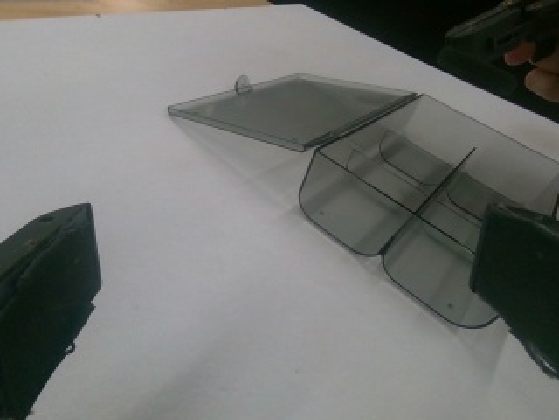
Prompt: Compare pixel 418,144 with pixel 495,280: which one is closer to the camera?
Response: pixel 495,280

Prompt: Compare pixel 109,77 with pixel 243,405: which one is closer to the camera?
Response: pixel 243,405

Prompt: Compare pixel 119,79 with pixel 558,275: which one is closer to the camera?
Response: pixel 558,275

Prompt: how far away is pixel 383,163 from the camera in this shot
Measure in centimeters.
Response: 32.1 cm

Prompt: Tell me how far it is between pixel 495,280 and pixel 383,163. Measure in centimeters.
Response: 25.0 cm

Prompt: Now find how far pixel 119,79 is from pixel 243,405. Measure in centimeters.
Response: 26.7 cm

